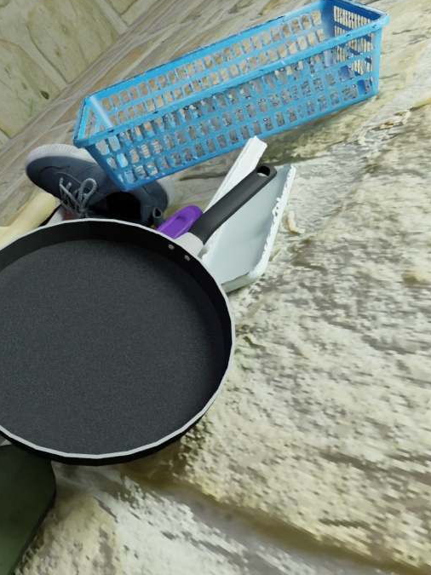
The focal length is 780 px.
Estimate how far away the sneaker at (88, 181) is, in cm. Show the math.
Edges: (24, 162), (162, 218)
Real size across the line of sight ≈ 20.4 cm
Size in the image = √((162 - 24)² + (218 - 162)²) = 149 px
Depth = focal length × real size / size in the image = 780 × 20.4 / 149 = 106.8 cm
